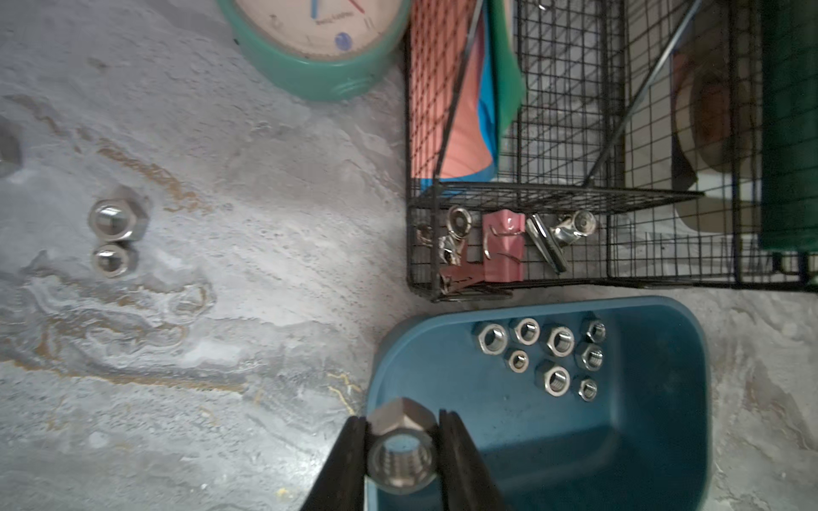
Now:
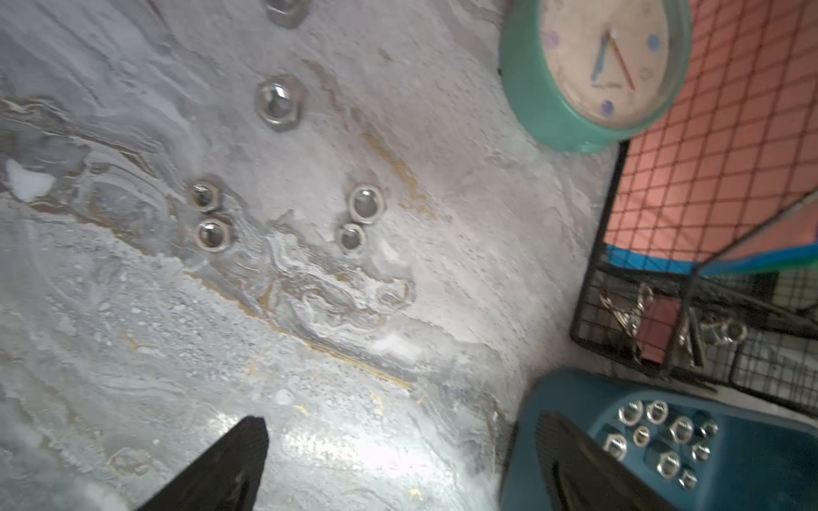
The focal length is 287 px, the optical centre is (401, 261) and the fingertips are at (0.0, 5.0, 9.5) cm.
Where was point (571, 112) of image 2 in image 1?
[296, 61]
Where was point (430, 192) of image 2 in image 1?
[198, 187]
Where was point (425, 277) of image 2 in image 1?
[221, 274]
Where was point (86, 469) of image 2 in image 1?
out of view
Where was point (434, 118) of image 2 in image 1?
[176, 110]
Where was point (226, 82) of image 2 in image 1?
out of view
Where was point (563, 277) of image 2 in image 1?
[381, 227]
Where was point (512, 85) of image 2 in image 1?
[247, 50]
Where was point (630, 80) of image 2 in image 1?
[355, 3]
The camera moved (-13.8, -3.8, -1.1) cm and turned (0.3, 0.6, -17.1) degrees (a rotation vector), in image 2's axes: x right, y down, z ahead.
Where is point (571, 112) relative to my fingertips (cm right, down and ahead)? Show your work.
Match in image 1: (296, 61)
Lens distortion: small
With the camera's turn undone = (296, 61) rotated by (-0.3, -0.6, 17.1) degrees = (356, 40)
Disparity in x = 356 - 571 = -215 px
Pixels from centre = 356 - 401 = -45 px
Depth = (focal length · move right - pixels from centre · move ahead) / disparity = (287 · (-13.8) - (-45) · (-1.1)) / (-215) = (-3960.6 - 49.5) / (-215) = -4010.1 / (-215) = 18.7 cm
Right of the camera ≈ 11.1 cm
Down from the camera ≈ -9.1 cm
Offset = (right, down, depth) - fingertips = (11.1, -9.1, 18.7) - (0.0, 5.0, 9.5) = (11.1, -14.1, 9.2) cm
Between the fingers? no
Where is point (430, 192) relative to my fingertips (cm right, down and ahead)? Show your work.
Match in image 1: (198, 187)
Lens distortion: small
With the camera's turn undone = (198, 187) rotated by (-0.3, -0.6, 17.1) degrees = (225, 131)
Disparity in x = 225 - 430 = -205 px
Pixels from centre = 225 - 401 = -176 px
Depth = (focal length · move right - pixels from centre · move ahead) / disparity = (287 · (-13.8) - (-176) · (-1.1)) / (-205) = (-3960.6 - 193.6) / (-205) = -4154.2 / (-205) = 20.3 cm
Right of the camera ≈ 2.0 cm
Down from the camera ≈ -4.5 cm
Offset = (right, down, depth) - fingertips = (2.0, -4.5, 20.3) - (0.0, 5.0, 9.5) = (2.0, -9.5, 10.8) cm
Between the fingers? no
